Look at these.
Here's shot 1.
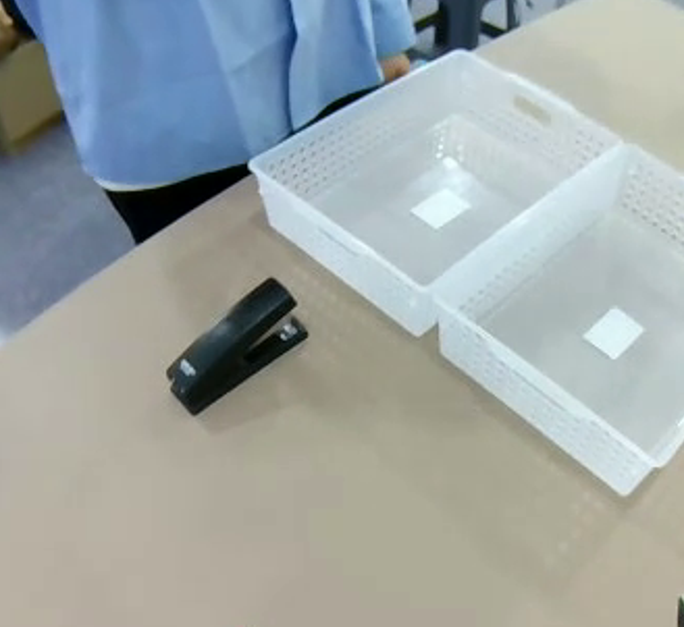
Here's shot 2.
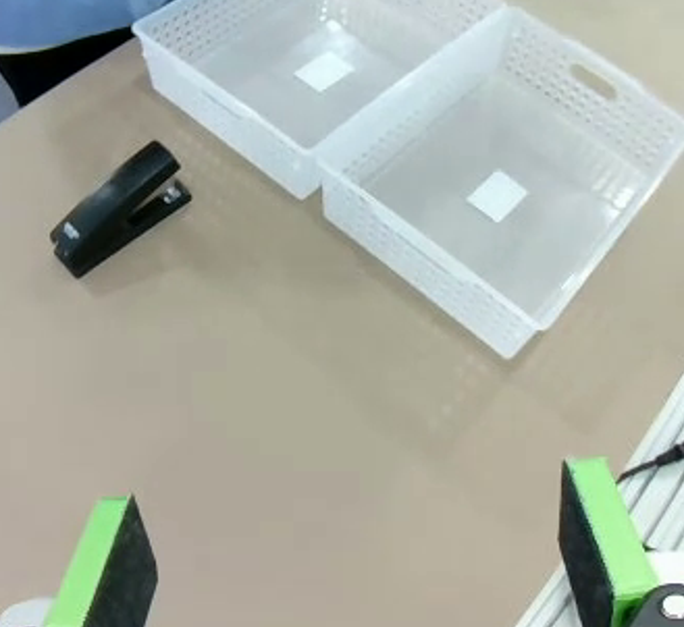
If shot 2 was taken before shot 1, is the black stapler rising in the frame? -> No
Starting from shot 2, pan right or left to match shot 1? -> Left
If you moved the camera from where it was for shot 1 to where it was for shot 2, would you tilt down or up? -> Down
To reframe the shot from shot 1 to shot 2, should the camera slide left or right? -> Right
